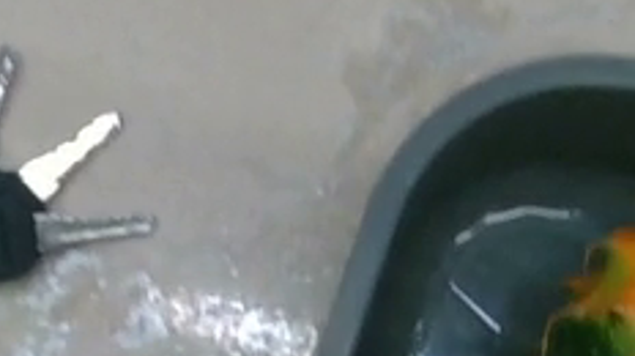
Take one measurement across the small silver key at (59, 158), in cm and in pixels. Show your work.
Real size ≈ 3.5 cm
Endpoints: (29, 188), (108, 113)
Apparent size = √((108 − 29)² + (188 − 113)²) = 109 px
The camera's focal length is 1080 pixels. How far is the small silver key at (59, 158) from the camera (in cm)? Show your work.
Distance = focal length × real size ÷ apparent size = 1080 × 3.5 ÷ 109 = 34.7 cm
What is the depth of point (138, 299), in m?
0.334
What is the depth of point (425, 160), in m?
0.272
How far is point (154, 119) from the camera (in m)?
0.341
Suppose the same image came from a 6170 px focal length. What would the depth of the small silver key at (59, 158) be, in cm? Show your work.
Distance = focal length × real size ÷ apparent size = 6170 × 3.5 ÷ 109 = 198.1 cm
